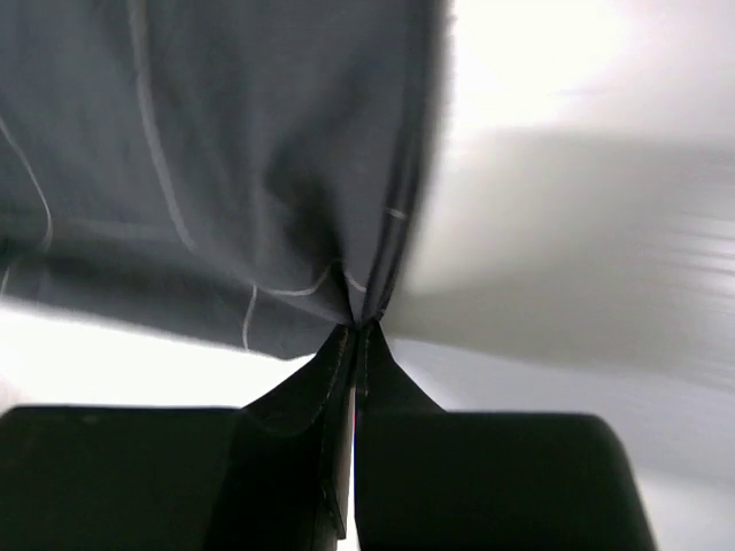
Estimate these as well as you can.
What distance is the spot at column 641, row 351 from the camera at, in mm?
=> The camera sees the spot at column 641, row 351 at a depth of 116mm.
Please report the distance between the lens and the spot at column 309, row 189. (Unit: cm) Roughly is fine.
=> Measured from the camera, the spot at column 309, row 189 is 14cm away.
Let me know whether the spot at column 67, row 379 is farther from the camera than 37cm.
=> No
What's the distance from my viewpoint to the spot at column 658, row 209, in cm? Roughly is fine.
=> The spot at column 658, row 209 lies at roughly 10cm from the camera.
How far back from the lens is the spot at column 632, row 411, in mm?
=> The distance between the lens and the spot at column 632, row 411 is 128mm.
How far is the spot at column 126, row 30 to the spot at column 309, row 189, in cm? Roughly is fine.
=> The vector from the spot at column 126, row 30 to the spot at column 309, row 189 has a length of 7cm.
